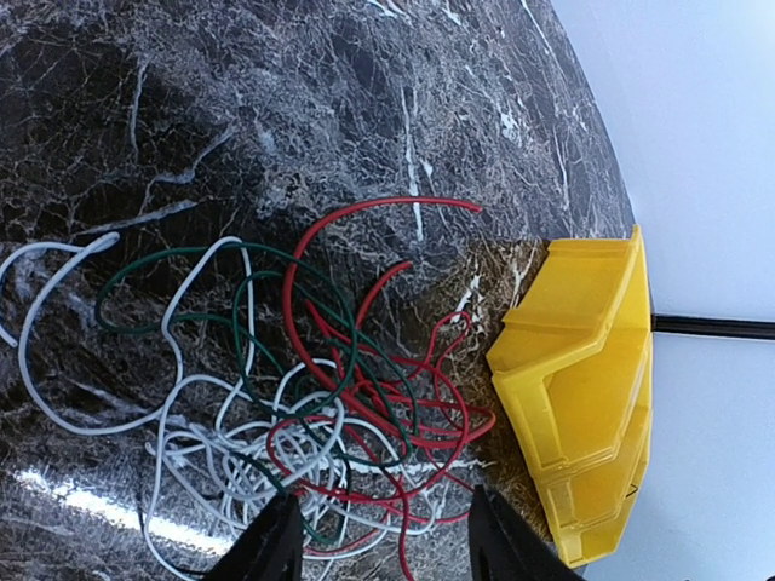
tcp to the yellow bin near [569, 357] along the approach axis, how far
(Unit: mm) 122 mm forward.
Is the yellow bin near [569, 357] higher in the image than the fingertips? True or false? True.
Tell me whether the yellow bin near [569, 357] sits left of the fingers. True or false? false
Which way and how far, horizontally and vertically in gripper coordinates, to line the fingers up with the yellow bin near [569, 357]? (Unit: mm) 106 mm right, 36 mm down.
